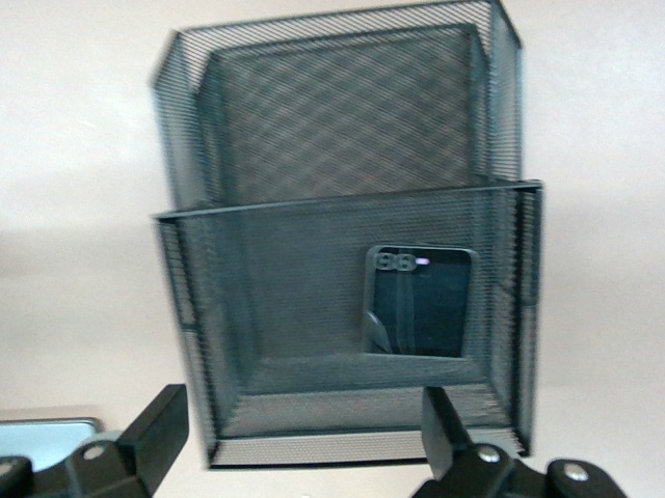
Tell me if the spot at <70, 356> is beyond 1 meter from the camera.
No.

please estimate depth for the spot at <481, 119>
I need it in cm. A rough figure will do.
36

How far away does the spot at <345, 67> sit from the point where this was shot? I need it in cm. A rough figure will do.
37

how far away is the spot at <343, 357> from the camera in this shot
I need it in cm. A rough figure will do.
44

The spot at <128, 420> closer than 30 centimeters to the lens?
No.

